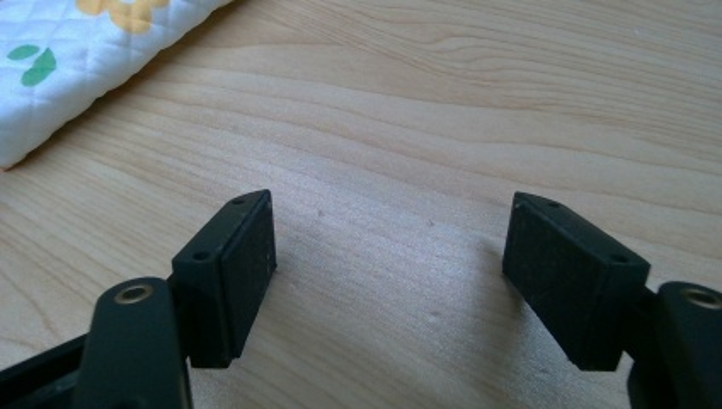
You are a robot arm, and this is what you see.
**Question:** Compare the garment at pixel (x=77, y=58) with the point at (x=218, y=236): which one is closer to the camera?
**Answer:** The point at (x=218, y=236).

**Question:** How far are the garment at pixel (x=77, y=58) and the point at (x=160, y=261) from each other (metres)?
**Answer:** 0.08 metres.

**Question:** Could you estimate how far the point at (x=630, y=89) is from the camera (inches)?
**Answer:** 5 inches.

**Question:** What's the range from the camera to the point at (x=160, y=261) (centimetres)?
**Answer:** 11 centimetres.

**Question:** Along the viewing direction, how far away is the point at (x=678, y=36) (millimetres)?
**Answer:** 150 millimetres.

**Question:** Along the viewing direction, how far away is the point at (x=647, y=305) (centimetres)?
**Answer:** 6 centimetres.

